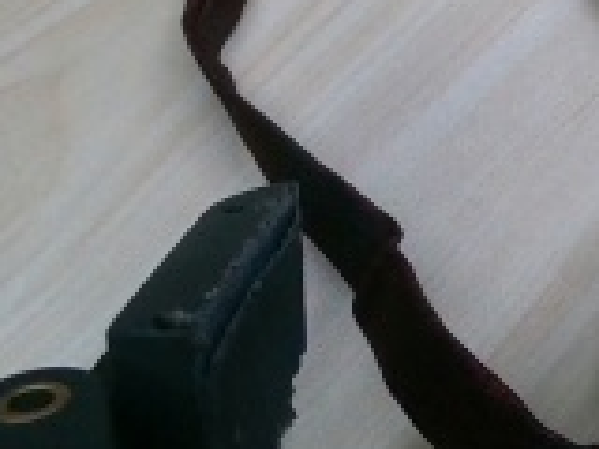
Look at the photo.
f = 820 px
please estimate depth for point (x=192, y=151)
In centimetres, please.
17.2 centimetres
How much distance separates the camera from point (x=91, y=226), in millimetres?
170 millimetres
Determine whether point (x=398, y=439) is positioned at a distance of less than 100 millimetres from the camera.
No
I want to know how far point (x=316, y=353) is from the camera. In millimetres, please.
151 millimetres
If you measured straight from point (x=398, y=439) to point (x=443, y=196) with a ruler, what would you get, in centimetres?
4.7 centimetres
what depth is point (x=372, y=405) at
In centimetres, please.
14.6 centimetres
